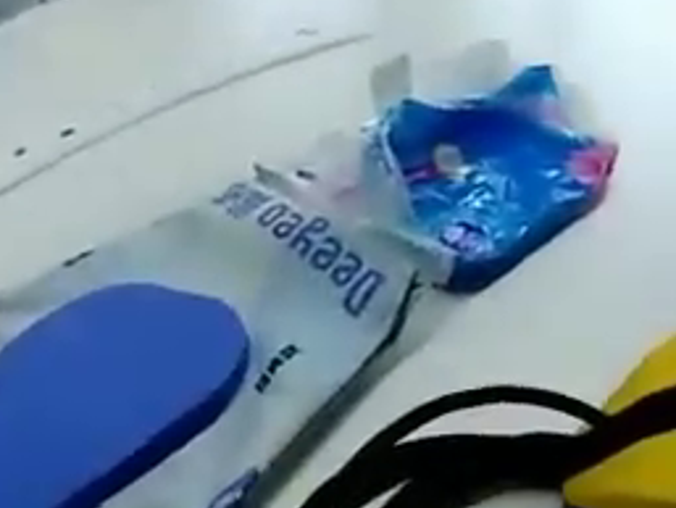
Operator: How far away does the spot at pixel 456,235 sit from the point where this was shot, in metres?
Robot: 0.208 metres, roughly.
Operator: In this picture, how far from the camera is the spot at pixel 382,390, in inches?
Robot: Around 6.7 inches.
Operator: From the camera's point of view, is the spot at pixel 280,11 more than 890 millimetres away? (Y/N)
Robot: N
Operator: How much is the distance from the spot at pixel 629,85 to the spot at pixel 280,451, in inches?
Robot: I get 14.6 inches.
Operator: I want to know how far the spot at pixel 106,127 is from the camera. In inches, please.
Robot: 12.8 inches, roughly.
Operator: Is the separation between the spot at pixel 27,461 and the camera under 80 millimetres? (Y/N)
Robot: N
